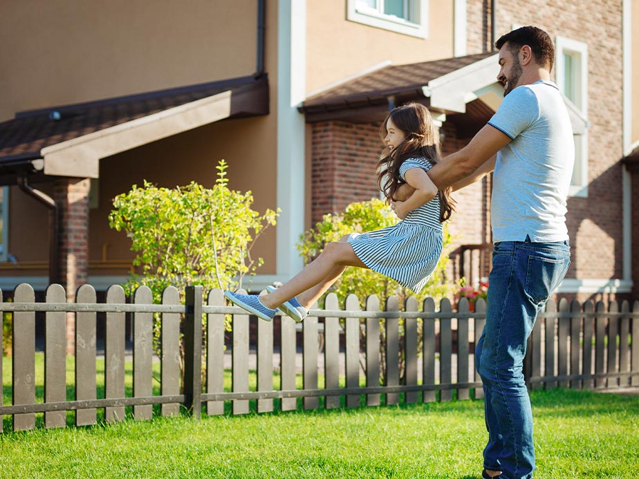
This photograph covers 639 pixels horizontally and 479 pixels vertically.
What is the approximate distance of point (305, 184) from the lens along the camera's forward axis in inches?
508

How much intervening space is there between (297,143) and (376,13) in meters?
2.67

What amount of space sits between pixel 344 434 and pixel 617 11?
48.2ft

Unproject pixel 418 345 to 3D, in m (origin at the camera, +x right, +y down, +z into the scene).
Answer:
(1.05, 1.12, 9.36)

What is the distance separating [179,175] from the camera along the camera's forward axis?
14133 millimetres

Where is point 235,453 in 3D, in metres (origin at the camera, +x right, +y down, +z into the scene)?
(-0.51, 1.29, 5.31)

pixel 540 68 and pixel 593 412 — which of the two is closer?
pixel 540 68

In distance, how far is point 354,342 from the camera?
7.46 meters

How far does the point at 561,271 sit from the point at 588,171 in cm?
1370

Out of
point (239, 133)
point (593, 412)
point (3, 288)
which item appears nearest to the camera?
point (593, 412)

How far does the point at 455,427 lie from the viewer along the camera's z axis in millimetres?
6375

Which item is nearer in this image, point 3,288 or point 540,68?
point 540,68

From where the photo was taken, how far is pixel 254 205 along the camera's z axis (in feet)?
42.7

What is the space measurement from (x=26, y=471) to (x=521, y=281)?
2.85 metres

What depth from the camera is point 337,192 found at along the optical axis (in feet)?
41.9

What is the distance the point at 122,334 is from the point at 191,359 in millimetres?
554

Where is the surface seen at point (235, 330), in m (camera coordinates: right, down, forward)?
(-0.66, 0.71, 6.87)

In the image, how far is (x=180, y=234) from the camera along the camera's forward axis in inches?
292

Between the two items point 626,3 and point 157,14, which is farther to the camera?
point 626,3

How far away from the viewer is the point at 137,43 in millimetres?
14758

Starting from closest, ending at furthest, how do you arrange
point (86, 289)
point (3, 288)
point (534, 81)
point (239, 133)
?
point (534, 81)
point (86, 289)
point (239, 133)
point (3, 288)

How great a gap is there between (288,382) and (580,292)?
1109 centimetres

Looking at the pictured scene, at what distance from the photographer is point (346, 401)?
737 centimetres
